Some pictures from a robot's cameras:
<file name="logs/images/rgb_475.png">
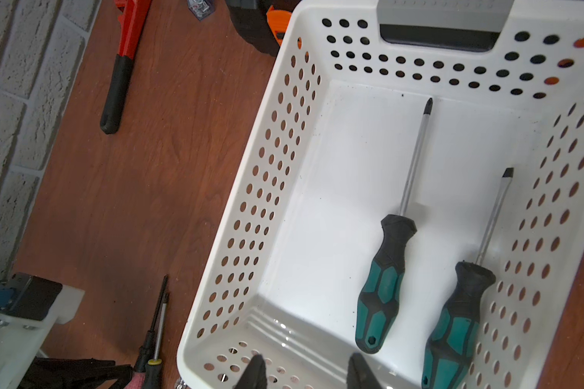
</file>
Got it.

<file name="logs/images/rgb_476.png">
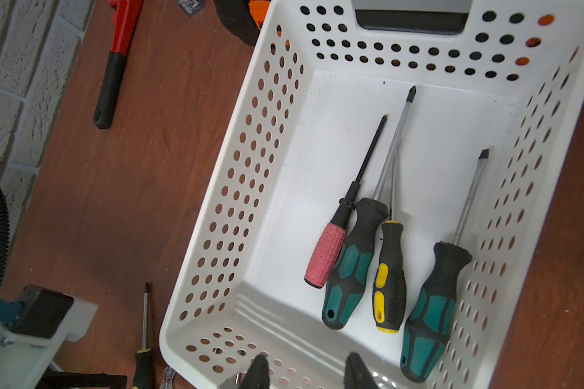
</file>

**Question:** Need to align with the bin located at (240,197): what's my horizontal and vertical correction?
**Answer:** 5.9 cm left, 0.1 cm up

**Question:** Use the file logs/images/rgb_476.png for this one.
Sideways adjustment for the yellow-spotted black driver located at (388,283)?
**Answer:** 6.6 cm right

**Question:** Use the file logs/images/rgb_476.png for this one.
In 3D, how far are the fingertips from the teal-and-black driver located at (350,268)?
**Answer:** 12.2 cm

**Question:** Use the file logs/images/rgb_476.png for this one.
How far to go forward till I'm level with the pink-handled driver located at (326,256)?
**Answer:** 12.8 cm

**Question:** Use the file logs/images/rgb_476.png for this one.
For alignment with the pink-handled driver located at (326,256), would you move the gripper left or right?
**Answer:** Right

